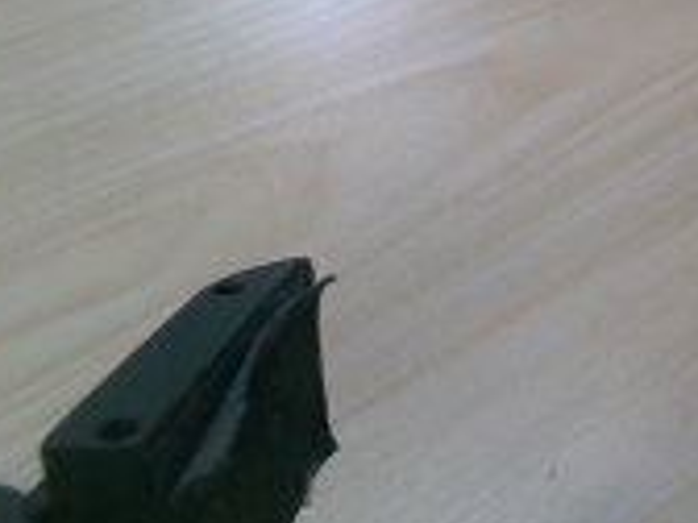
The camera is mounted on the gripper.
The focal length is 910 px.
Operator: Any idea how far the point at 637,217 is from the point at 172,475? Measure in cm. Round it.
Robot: 14
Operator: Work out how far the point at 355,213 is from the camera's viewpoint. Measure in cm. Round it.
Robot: 20
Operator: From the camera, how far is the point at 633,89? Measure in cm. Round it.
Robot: 21
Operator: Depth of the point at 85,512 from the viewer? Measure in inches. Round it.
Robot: 3
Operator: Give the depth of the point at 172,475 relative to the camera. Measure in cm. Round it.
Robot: 7
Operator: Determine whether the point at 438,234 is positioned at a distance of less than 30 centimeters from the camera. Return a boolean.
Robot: True
